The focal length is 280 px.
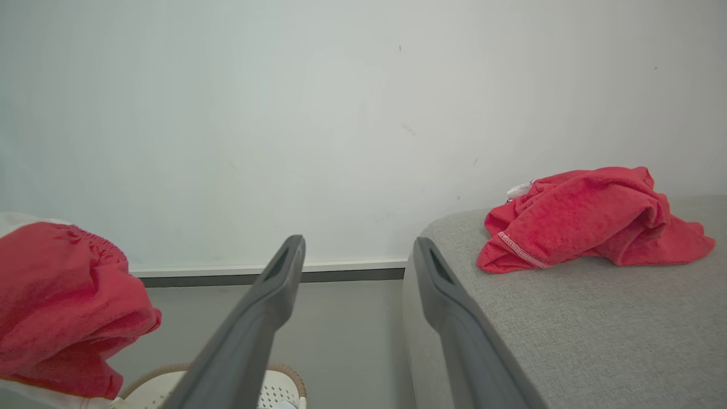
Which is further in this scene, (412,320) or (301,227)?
(301,227)

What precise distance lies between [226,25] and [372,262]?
64.4cm

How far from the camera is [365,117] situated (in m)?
0.617

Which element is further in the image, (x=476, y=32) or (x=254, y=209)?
(x=254, y=209)

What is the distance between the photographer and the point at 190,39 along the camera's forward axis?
21.57 inches

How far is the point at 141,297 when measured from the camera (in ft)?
0.710

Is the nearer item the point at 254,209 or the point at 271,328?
the point at 271,328

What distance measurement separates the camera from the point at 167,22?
532 mm

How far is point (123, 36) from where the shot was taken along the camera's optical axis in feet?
1.779

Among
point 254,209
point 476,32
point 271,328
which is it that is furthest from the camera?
point 254,209

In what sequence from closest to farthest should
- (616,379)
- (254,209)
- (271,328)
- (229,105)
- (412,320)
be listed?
(271,328) → (616,379) → (412,320) → (229,105) → (254,209)

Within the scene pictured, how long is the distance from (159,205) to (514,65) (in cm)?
92.0

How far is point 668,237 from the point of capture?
0.844ft

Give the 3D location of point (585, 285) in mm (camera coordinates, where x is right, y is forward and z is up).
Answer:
(222, 268, -60)

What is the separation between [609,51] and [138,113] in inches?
40.71

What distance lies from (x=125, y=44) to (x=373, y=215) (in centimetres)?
65.9

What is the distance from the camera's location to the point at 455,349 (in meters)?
0.069

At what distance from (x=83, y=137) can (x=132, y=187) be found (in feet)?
0.506

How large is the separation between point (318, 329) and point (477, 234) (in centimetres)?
47.8

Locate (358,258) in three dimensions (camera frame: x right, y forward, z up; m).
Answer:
(-0.013, 0.802, -0.095)

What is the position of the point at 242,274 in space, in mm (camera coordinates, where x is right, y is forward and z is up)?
(-357, 818, -145)

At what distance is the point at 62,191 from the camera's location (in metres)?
0.712

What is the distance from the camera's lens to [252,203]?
2.371 ft
